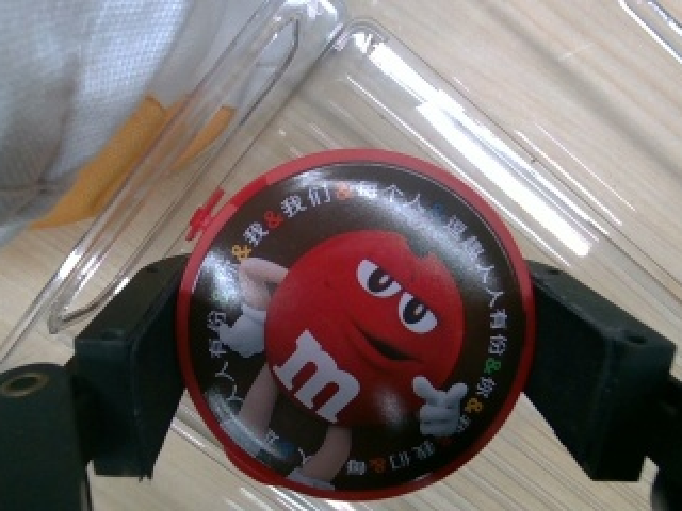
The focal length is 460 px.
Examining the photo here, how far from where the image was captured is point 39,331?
151 mm

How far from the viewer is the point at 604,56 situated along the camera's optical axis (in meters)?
0.168

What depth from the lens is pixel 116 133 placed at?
75 millimetres

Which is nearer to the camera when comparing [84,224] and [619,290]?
[84,224]

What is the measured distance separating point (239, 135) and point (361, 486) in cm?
11.6

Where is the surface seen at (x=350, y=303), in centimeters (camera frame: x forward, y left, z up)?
(7.2, -0.1, -0.7)

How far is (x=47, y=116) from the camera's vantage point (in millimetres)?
59

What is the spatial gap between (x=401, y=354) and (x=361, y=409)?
0.011m

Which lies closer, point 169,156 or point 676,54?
point 169,156

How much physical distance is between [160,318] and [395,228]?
0.040 meters

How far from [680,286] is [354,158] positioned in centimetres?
16.6

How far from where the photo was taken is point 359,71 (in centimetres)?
15.8

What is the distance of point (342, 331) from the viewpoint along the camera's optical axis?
7.3 cm

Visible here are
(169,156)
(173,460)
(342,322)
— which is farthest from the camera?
(173,460)

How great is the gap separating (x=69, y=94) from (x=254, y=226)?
3.2cm

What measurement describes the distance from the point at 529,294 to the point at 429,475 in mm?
34

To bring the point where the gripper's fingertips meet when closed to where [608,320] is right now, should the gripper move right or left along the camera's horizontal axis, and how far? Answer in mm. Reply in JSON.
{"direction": "right", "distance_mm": 41}

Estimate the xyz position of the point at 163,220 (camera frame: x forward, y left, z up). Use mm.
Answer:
(153, 61, 12)

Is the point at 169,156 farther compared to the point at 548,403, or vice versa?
the point at 169,156

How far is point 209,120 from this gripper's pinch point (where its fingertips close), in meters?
0.064

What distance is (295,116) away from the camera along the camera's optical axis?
15.6 centimetres

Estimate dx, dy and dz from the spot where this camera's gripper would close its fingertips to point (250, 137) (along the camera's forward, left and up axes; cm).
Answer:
(4.1, 3.0, 4.6)

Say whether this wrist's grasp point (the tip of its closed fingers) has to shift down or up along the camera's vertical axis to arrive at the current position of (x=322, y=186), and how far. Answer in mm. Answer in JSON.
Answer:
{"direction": "up", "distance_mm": 17}

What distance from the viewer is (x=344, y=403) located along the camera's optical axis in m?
0.075

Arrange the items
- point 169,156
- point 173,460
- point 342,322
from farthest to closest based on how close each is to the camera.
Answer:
point 173,460 > point 169,156 > point 342,322

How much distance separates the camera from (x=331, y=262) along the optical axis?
0.234 ft

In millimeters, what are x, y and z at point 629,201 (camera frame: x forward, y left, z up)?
(174, -103, 20)
